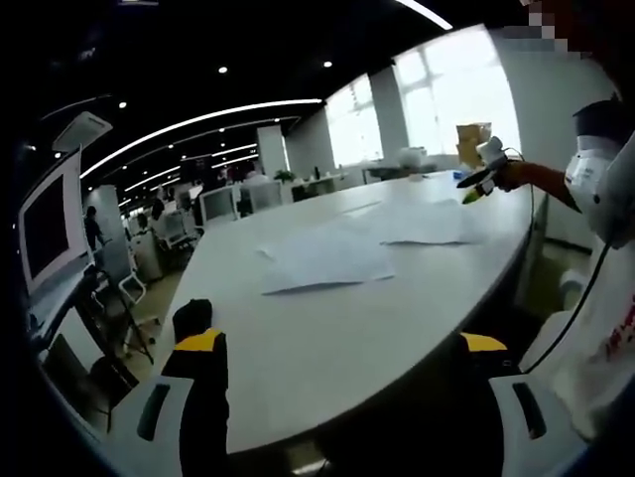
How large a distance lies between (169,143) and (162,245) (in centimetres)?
282.5

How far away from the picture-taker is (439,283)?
262 mm

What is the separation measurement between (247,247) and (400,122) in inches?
127.58

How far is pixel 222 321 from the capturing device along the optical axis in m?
0.255

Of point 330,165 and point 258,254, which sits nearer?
point 258,254

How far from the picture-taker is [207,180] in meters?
2.362

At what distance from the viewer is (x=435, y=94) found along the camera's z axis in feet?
7.134

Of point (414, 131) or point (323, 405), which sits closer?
point (323, 405)

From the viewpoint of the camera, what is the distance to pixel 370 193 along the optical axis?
107.0 cm

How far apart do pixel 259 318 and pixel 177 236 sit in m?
3.613

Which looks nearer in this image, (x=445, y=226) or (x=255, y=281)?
(x=255, y=281)

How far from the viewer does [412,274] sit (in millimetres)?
298

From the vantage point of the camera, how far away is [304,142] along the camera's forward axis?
19.214 ft

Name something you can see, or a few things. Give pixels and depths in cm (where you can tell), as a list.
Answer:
- monitor (42, 229)
- white table (327, 338): 21.0 cm

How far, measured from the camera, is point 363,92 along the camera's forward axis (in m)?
3.308

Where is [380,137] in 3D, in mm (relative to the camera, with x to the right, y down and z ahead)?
(777, -1792, 3352)

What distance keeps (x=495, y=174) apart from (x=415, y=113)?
291.2cm

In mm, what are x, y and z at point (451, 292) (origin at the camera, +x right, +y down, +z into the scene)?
(150, 70, 237)
